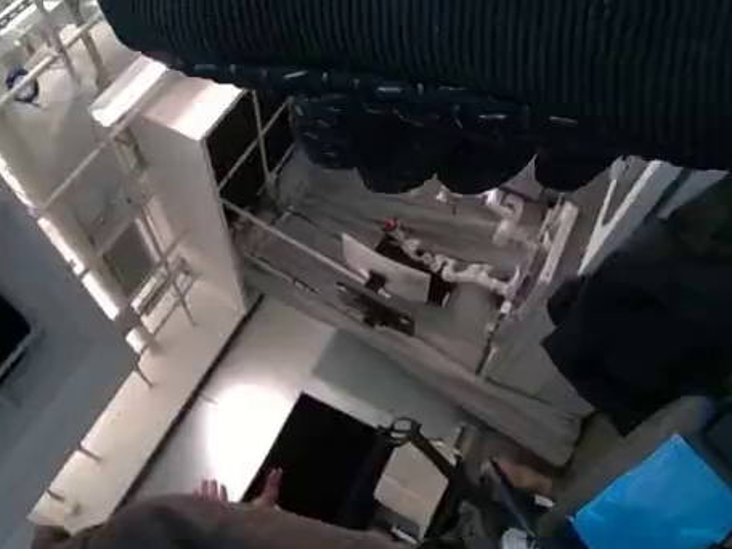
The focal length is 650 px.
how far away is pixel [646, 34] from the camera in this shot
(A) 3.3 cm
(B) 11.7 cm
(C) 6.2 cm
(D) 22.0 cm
C
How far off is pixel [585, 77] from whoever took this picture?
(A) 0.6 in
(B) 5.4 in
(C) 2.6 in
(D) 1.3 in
C
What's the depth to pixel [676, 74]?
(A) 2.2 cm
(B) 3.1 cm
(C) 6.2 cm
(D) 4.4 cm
C
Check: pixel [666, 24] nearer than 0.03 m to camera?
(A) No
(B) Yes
A
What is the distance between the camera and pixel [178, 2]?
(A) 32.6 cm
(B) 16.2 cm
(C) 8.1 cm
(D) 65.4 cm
C
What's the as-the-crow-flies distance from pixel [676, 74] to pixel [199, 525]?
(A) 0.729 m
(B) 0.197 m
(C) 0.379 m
A
